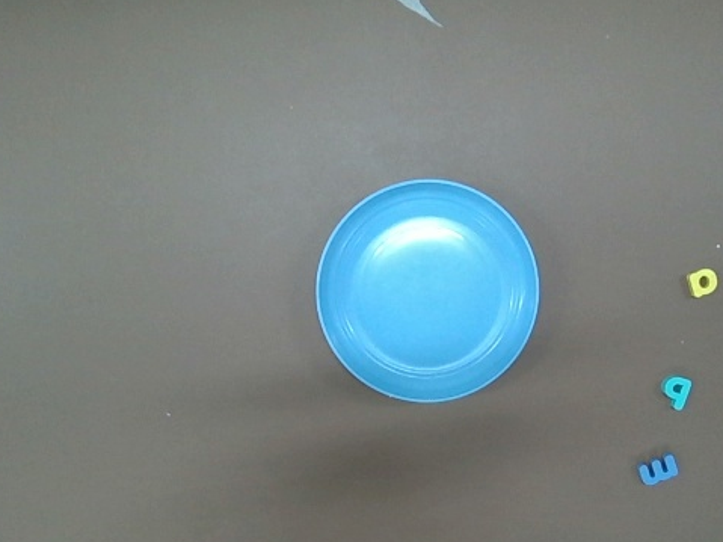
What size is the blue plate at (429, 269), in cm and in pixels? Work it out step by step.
Actual size ≈ 19.7 cm
Edge pixels: (317, 290), (538, 290)
Size in pixels = 538 - 317 = 221 px
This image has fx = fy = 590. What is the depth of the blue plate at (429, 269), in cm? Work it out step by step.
Distance = focal length × actual size / size in pixels = 590 × 19.7 / 221 = 52.6 cm
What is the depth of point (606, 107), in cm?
52.3
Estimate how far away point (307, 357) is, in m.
0.55
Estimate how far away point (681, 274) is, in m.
0.55
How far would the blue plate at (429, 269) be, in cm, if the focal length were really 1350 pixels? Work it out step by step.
Distance = focal length × actual size / size in pixels = 1350 × 19.7 / 221 = 120.3 cm
